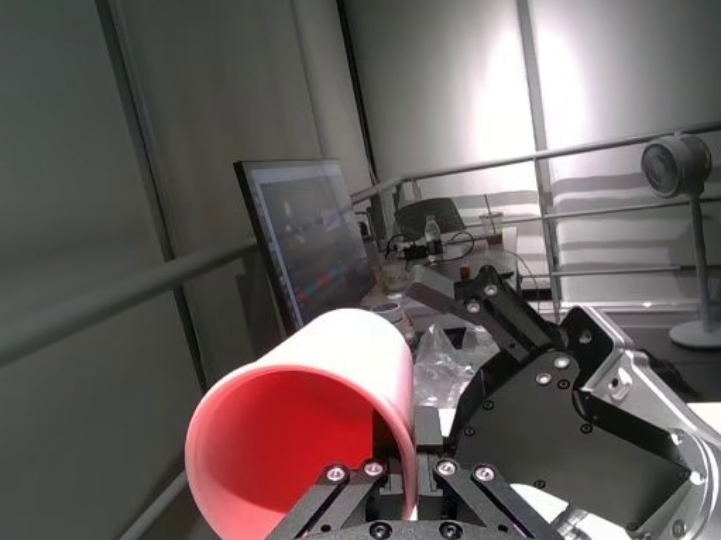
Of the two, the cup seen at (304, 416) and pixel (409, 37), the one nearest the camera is the cup seen at (304, 416).
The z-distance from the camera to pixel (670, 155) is 7.4 feet.
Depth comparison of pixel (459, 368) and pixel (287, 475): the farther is pixel (459, 368).
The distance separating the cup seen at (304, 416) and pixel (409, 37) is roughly 9.6 feet.
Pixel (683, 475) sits 0.8 feet from the camera.
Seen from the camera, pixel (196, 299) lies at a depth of 4.5 feet.
